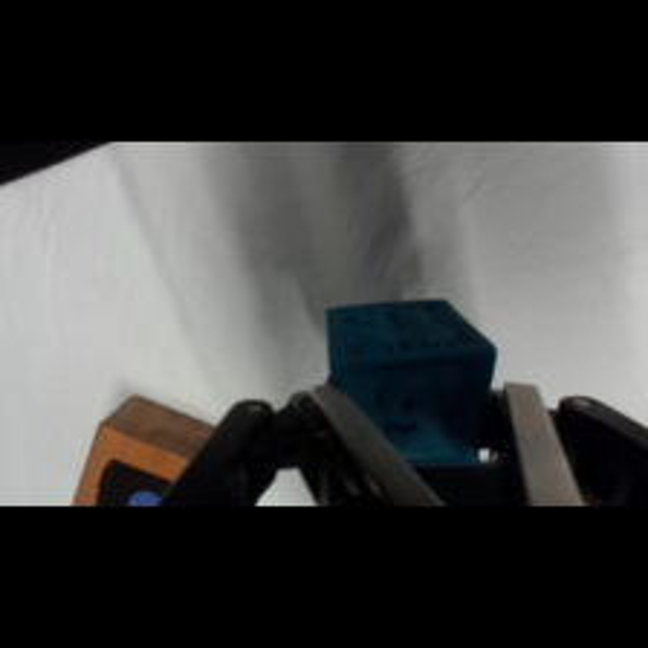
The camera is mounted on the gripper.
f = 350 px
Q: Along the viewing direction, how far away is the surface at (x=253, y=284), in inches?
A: About 8.8 inches from the camera.
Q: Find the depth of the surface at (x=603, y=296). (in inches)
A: Close to 8.9 inches.
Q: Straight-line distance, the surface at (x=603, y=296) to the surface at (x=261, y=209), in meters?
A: Somewhere around 0.224 meters.
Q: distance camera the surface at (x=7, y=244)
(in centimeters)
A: Roughly 21.6 centimeters from the viewpoint.
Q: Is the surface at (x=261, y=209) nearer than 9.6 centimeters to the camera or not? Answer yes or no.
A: No
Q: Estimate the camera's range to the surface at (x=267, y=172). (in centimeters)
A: 20.7 centimeters from the camera.
